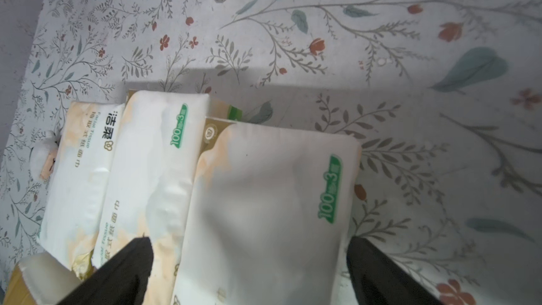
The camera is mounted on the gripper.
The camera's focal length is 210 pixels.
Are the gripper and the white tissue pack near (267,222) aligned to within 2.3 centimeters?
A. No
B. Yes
B
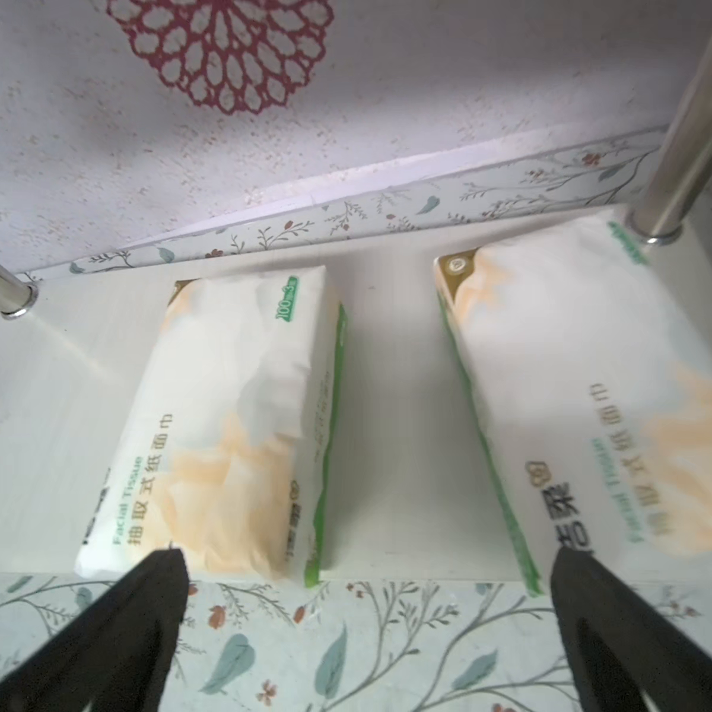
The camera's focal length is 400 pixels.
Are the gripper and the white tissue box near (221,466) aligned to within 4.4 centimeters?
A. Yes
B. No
B
